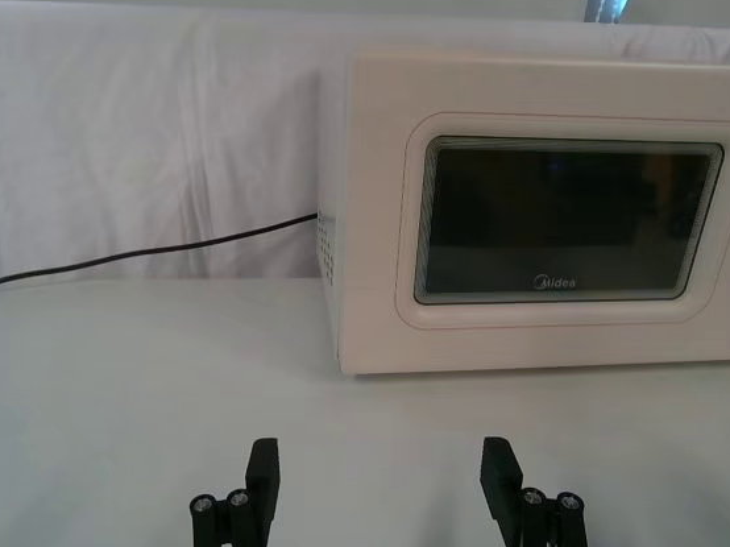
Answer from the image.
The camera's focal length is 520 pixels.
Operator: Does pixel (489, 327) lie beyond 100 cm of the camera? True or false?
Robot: False.
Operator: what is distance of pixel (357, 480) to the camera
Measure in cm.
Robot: ~34.2 cm.
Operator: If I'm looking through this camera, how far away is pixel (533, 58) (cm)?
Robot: ~35.6 cm.
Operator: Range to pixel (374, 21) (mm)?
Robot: ~616 mm.
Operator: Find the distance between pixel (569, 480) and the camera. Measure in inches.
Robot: ~13.7 in.
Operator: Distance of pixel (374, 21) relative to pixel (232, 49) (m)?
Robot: ~0.170 m.
